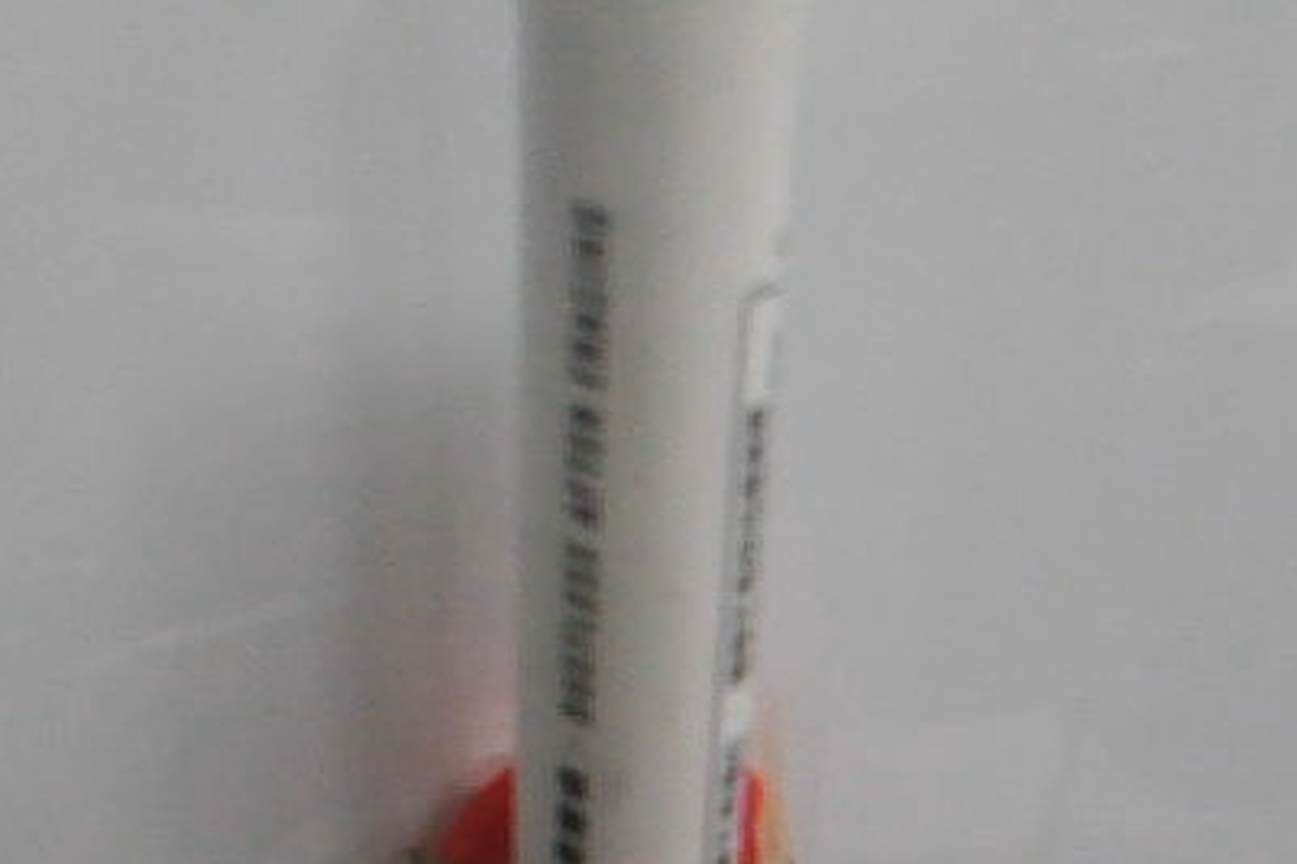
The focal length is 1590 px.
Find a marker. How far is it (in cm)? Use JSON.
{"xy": [658, 43], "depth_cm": 8.1}
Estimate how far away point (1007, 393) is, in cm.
13.2
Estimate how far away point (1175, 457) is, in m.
0.14
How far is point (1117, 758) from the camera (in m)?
0.15
